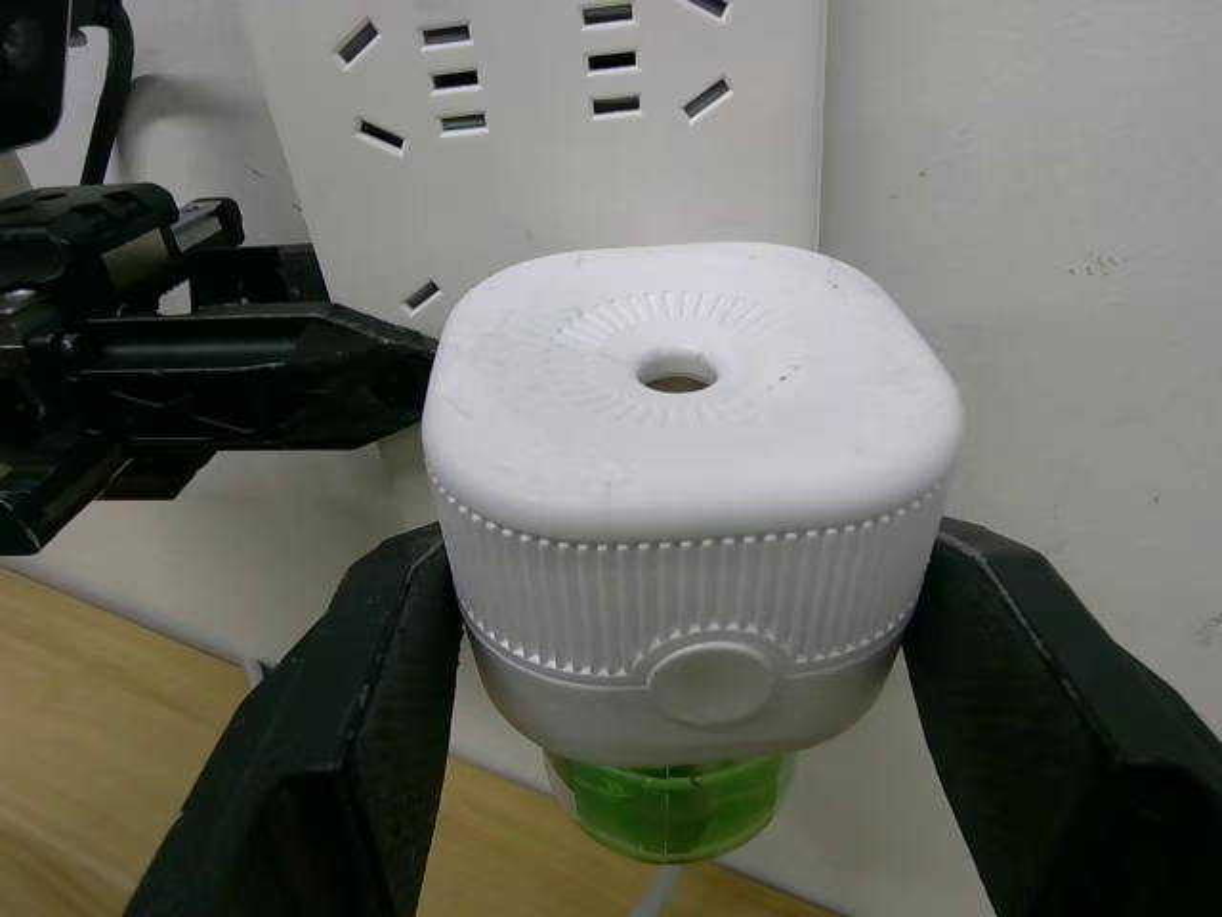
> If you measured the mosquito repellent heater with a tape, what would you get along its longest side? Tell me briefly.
Probably 0.091 m.
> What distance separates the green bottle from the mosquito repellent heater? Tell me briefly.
Looks like 0.055 m.
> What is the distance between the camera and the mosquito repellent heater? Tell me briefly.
0.068 m, roughly.
